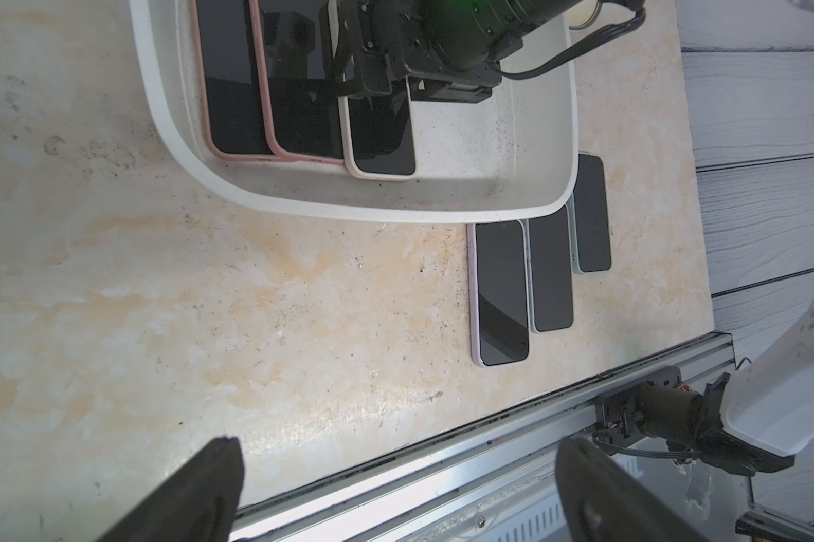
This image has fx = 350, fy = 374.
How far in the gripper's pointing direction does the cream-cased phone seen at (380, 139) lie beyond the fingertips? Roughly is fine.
approx. 0.24 meters
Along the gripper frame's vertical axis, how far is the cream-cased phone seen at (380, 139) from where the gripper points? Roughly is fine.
0.03 meters up
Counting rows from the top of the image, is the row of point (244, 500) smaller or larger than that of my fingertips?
larger
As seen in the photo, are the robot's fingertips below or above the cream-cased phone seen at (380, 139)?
below
